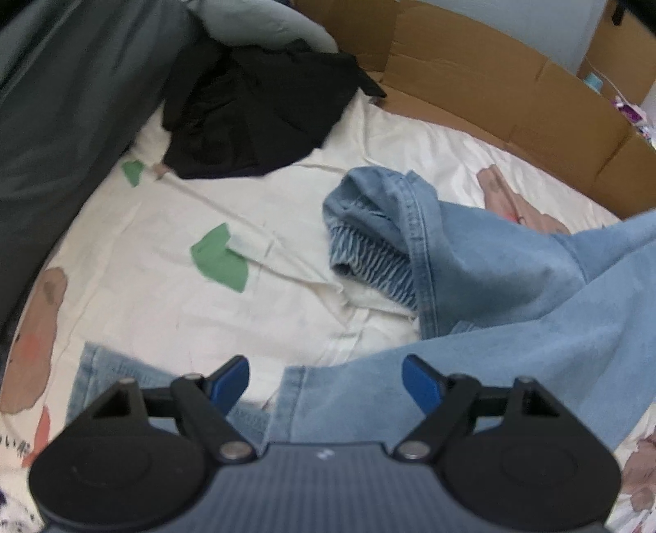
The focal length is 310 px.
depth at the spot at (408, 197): 24 cm.
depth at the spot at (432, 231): 22 cm.
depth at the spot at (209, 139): 33 cm.
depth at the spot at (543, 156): 48 cm.
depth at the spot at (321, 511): 5 cm.
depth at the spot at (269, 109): 32 cm.
